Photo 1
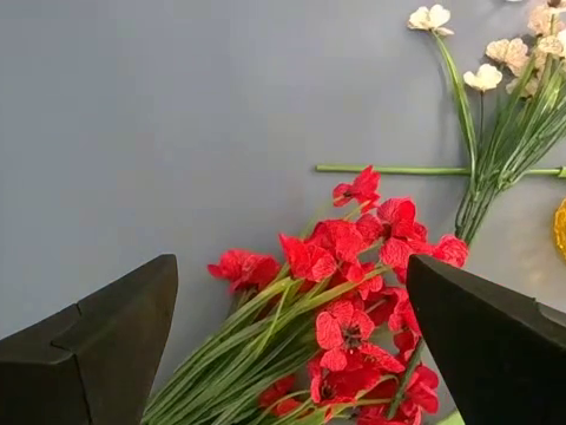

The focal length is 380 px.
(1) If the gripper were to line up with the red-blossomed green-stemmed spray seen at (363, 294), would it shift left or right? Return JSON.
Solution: {"answer": "right"}
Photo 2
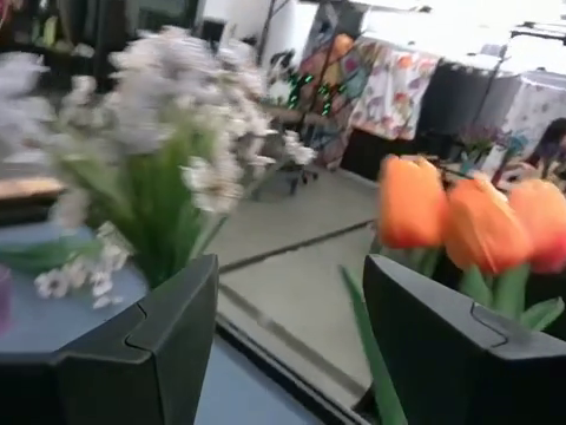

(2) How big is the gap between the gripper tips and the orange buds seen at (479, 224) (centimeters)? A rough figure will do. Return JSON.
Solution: {"answer_cm": 10}
